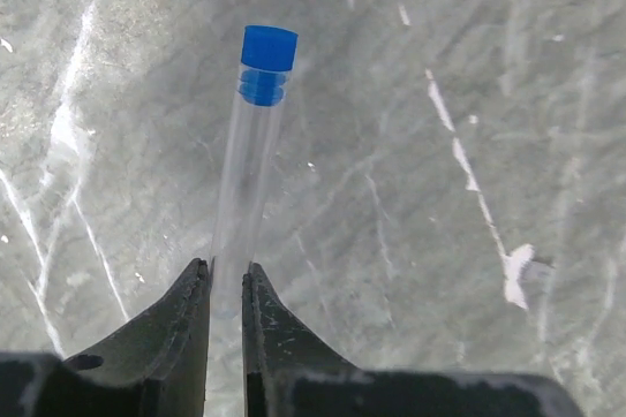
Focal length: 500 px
**Question:** The blue cap near (270, 42) is how far from the camera? [cm]
**Answer:** 11.5

**Question:** Ignore everything else; how wide is the blue cap near (270, 42)? [cm]
**Answer:** 1.2

